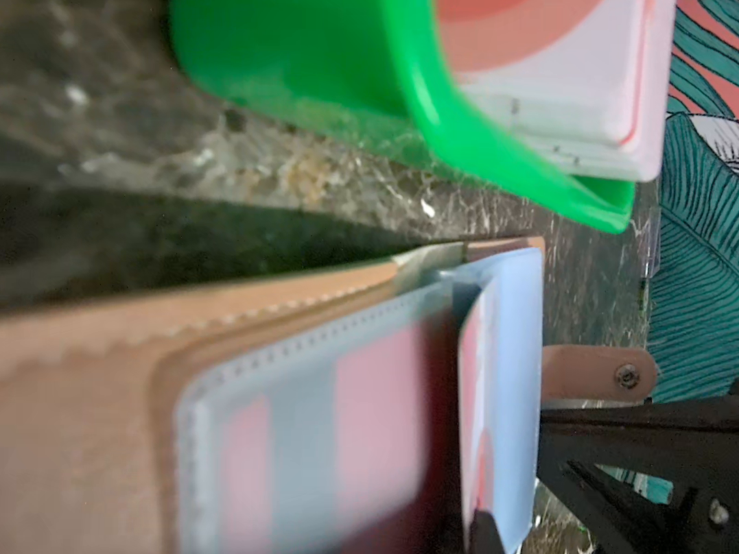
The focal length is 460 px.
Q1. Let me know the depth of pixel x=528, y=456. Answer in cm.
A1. 13.8 centimetres

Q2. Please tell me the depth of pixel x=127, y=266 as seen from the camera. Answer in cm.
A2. 5.8 centimetres

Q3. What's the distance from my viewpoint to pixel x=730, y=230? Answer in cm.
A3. 47.5 centimetres

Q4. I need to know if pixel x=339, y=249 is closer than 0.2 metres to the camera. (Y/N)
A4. Y

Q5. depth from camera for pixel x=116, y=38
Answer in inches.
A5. 2.2 inches

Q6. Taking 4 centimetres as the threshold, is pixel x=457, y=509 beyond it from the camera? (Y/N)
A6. Y

